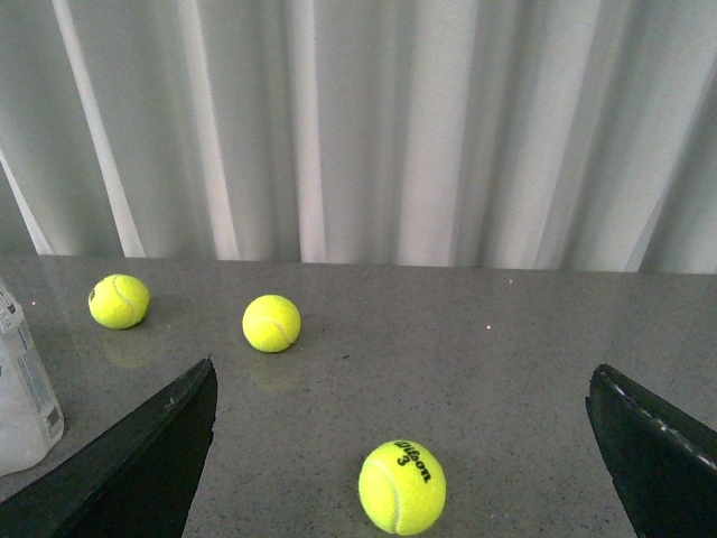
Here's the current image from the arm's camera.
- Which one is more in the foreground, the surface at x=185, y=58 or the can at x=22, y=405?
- The can at x=22, y=405
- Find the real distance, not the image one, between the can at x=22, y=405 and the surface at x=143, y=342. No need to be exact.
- 19 centimetres
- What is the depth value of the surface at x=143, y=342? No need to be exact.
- 55 centimetres
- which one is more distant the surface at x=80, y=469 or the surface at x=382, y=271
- The surface at x=382, y=271
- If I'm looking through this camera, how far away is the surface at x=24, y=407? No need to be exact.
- 37 centimetres
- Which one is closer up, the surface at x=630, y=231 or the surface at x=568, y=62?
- The surface at x=568, y=62
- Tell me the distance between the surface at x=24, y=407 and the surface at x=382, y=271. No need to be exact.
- 48 centimetres
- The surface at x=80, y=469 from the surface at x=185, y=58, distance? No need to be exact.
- 64 centimetres
